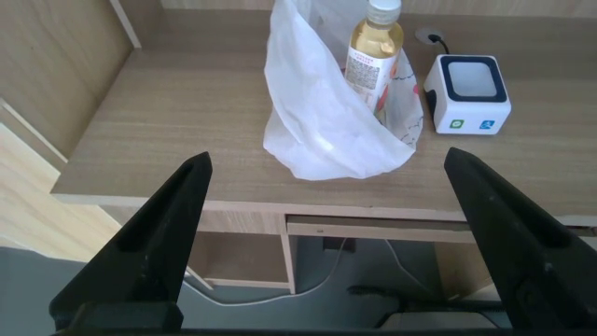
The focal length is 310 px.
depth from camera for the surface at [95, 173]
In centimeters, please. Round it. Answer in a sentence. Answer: The surface at [95, 173] appears at a camera distance of 44cm.
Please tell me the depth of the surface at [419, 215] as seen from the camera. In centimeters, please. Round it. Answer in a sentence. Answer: Along the camera's viewing axis, the surface at [419, 215] is 41cm out.
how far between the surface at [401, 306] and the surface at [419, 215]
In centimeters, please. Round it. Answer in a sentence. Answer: Measured point to point, the surface at [401, 306] and the surface at [419, 215] are 72cm apart.
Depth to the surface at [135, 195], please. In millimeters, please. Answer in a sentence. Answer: The surface at [135, 195] lies at roughly 415mm from the camera.
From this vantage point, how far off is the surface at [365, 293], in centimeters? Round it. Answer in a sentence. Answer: From the lens, the surface at [365, 293] is about 103cm away.
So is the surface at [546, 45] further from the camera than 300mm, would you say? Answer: yes
